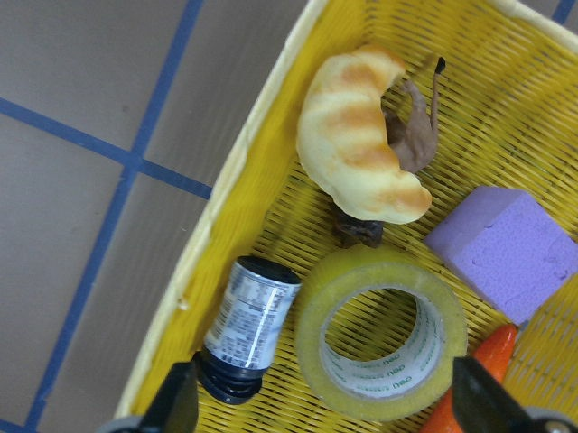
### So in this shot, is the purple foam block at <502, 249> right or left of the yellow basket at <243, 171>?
Right.

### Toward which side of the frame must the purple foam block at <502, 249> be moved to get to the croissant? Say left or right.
Left.

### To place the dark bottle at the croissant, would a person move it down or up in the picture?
Up.

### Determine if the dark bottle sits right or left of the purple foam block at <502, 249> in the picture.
Left.

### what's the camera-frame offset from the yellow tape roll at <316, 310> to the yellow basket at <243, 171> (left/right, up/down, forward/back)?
Left: 4.4cm, up: 8.6cm, back: 2.6cm.

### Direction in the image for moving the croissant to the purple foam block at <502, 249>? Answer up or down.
Down.

